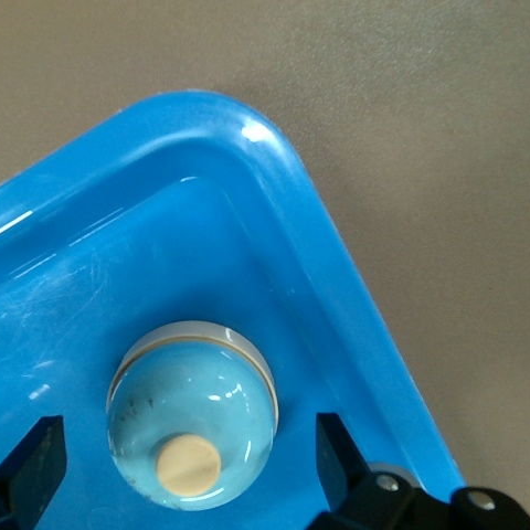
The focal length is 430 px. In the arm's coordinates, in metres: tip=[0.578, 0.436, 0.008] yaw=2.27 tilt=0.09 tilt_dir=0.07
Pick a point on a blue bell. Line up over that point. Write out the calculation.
Blue bell: at (192, 431)
Going straight down, the gripper lands at: (189, 422)
Gap right in the picture ≈ 0.005 m
Gap up in the picture ≈ 0.015 m, after correcting for the viewing angle (in raw pixels, the point is below the landing spot)
Picture right, in the arm's axes = (cos(yaw), sin(yaw)) = (cos(2.27), sin(2.27)) = (-0.644, 0.765)
Picture up, in the arm's axes = (-sin(yaw), cos(yaw)) = (-0.765, -0.644)
Move = gap right × picture right + gap up × picture up = 0.005 × (-0.644, 0.765) + 0.015 × (-0.765, -0.644) = (-0.015, -0.006) m
Goal = tip + move = (0.578, 0.436) + (-0.015, -0.006) = (0.563, 0.430) m
Length of the move = √((-0.015)² + (-0.006)²) = 0.016 m
Lined up already (within 0.02 m)? 0.016 < 0.02, so yes
